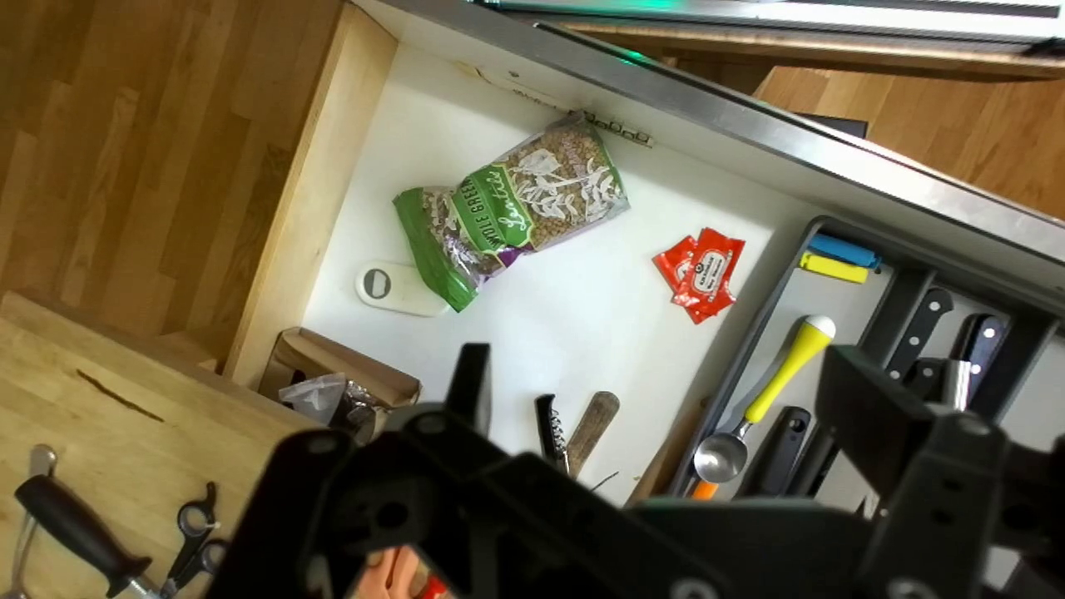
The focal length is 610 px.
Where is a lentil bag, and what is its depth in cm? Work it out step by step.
Position in the image: (545, 192)
Endpoints: (415, 259), (611, 162)
Size in pixels = √((611 − 415)² + (259 − 162)²) = 219 px
Real size ≈ 20.7 cm
Depth = focal length × real size ÷ size in pixels = 610 × 20.7 ÷ 219 = 57.7 cm
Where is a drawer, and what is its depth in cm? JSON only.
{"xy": [449, 80], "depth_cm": 59.8}
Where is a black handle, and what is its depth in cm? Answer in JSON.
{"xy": [50, 502], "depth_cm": 46.6}
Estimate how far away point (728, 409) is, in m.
0.580
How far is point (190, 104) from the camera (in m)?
1.452
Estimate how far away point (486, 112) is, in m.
0.595
